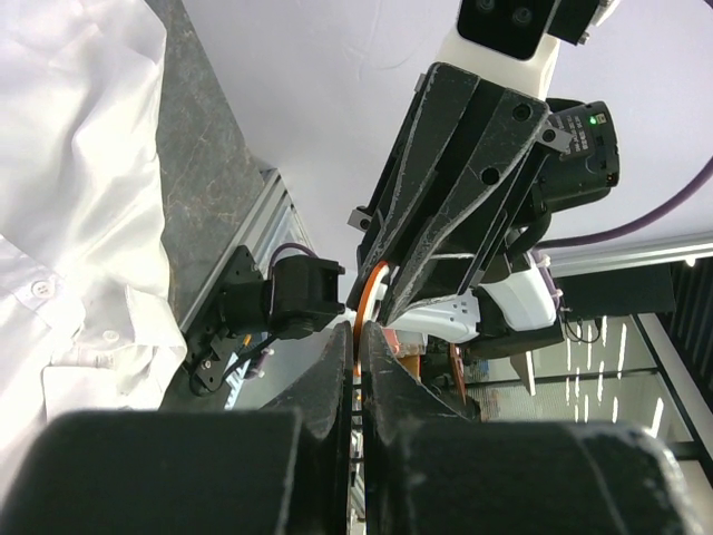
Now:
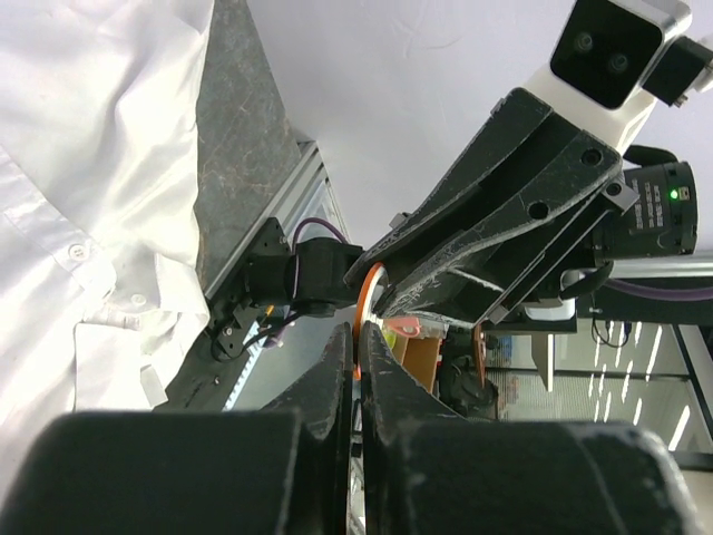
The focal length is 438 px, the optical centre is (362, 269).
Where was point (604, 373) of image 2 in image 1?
[578, 376]
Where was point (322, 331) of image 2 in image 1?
[303, 356]
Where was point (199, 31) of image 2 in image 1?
[155, 61]
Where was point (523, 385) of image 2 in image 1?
[503, 397]
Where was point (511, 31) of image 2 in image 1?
hidden
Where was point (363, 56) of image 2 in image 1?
[317, 81]
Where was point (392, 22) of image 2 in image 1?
[343, 47]
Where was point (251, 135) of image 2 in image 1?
[213, 165]
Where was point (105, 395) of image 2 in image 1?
hidden
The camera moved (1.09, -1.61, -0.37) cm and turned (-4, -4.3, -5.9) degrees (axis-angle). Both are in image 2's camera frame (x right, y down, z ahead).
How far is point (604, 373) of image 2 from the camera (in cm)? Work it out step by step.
Match in image 1: (578, 376)
Lens distortion: small
With the camera's turn undone = (578, 376) rotated by (4, 4.3, 5.9) degrees = (605, 371)
Disparity in y = 371 − 373 = -2 px, too small to triangulate
Depth by eye ≈ 384.4 cm
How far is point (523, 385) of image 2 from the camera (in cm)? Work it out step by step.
Match in image 1: (503, 397)
Lens distortion: small
With the camera's turn undone = (503, 397) rotated by (4, 4.3, 5.9) degrees = (524, 383)
Disparity in y = 383 − 385 = -2 px, too small to triangulate
Depth by eye ≈ 401.7 cm
